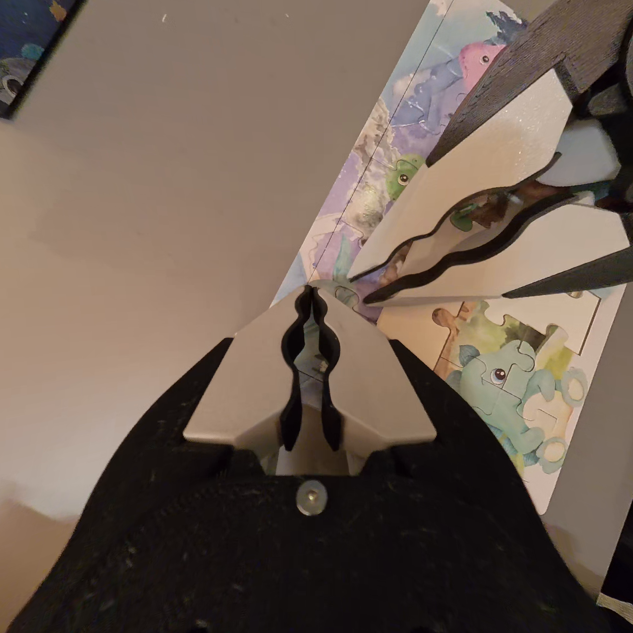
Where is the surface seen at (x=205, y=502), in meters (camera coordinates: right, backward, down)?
(-0.021, -0.049, 0.034)

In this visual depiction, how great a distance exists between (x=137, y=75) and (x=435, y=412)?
218 millimetres

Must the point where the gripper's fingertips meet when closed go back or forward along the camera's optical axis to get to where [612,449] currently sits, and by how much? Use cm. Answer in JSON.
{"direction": "forward", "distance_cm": 3.1}

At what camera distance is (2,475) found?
0.419ft

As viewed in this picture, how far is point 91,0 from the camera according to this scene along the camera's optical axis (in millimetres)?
144

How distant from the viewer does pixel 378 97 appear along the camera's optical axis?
0.168m

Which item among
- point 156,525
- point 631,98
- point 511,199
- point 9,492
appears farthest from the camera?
point 511,199

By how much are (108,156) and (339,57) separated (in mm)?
148

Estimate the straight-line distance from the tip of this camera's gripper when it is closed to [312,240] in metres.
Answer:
0.031

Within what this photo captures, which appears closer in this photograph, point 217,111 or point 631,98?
point 631,98

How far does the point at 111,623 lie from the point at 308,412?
11.9 cm

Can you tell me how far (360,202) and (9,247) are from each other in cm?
18.7

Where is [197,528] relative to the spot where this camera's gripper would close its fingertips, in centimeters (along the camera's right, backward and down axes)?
(-2.1, 10.7, 5.1)

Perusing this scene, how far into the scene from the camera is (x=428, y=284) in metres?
0.124

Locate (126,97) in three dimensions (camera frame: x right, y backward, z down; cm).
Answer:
(-10.3, -14.5, -12.0)

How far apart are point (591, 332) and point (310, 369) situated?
7.84 inches

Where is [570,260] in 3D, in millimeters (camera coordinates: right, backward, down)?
(96, -101, -21)

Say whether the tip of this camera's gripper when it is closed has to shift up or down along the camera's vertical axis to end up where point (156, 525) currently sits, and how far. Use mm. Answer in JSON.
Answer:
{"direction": "down", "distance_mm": 51}

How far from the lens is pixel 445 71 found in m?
0.176

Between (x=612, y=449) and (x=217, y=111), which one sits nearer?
(x=217, y=111)

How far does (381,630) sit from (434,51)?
26.8cm

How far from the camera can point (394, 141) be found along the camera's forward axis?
16.9cm

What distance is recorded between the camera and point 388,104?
0.169 m

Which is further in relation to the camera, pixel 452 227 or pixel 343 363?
pixel 452 227

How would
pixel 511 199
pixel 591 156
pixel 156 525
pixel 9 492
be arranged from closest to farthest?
pixel 156 525 < pixel 591 156 < pixel 9 492 < pixel 511 199

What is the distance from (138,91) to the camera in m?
0.146

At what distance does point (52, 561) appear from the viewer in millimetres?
129
